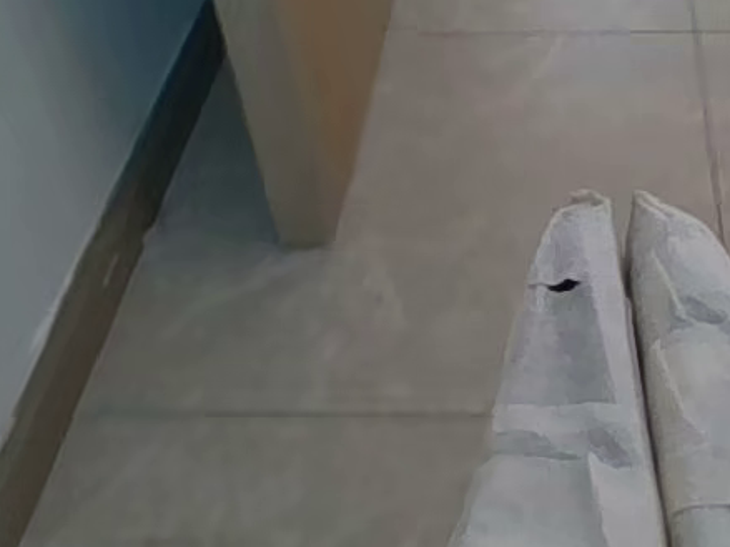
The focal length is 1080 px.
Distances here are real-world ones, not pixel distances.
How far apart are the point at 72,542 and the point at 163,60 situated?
58.4cm

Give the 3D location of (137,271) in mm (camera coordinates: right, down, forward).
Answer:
(-226, -1, 1146)

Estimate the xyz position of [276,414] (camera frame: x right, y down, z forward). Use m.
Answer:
(-0.075, 0.126, 0.986)

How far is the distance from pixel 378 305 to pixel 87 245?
279 mm

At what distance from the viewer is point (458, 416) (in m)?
0.955

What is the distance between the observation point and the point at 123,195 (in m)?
1.143

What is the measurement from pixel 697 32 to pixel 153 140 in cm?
67.8

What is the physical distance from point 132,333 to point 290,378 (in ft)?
0.564

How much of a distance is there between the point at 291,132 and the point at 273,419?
0.872 ft

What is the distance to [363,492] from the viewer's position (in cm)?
91.2

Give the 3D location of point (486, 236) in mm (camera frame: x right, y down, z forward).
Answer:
(128, -38, 1115)

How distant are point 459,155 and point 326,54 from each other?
207mm

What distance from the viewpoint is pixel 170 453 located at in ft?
3.189

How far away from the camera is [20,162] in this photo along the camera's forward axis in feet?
3.146

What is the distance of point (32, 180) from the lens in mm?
977

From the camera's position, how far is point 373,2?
133.4cm

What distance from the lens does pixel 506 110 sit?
1.266m

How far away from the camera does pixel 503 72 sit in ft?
4.341
